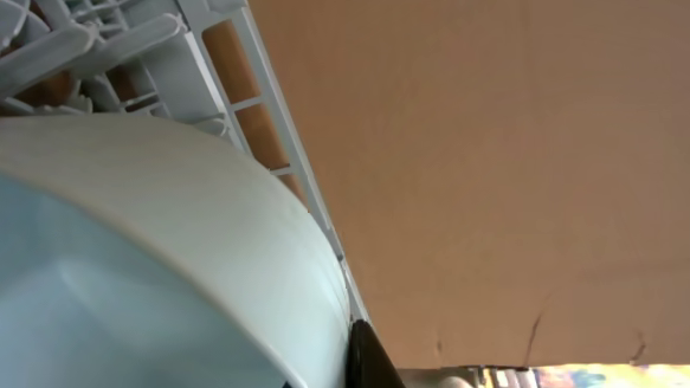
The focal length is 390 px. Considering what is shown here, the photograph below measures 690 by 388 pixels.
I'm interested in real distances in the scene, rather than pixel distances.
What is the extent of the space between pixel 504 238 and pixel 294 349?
0.393 meters

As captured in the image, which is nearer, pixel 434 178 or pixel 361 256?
pixel 434 178

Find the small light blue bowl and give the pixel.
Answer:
(121, 258)

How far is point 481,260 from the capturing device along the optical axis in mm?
436

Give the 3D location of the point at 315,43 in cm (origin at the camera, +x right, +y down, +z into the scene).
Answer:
(-2.8, -14.2, 36.1)

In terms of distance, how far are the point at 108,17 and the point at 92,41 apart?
124 millimetres

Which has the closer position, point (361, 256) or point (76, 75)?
point (76, 75)

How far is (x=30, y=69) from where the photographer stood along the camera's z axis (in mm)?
156

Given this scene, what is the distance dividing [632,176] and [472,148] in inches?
5.72

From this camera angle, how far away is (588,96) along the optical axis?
0.329 m

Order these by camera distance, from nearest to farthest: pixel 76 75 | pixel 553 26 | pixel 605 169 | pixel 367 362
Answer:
pixel 367 362, pixel 76 75, pixel 553 26, pixel 605 169

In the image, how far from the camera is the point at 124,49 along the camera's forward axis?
19.6 centimetres

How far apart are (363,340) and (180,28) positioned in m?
0.179

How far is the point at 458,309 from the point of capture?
0.477 m

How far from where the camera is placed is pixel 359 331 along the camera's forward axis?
0.083 m

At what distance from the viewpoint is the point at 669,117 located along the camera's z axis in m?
0.322

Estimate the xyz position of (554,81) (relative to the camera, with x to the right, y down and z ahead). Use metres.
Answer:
(0.180, -0.097, 0.329)

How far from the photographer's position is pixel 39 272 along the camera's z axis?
123mm
